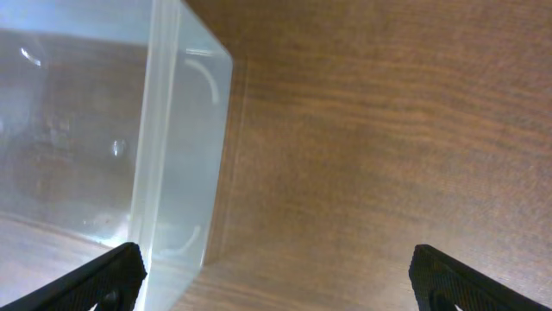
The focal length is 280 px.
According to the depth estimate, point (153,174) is 21.6 centimeters from the camera.
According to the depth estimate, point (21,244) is 24.7 centimeters from the camera.
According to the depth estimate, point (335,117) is 18.6 centimeters from the camera.
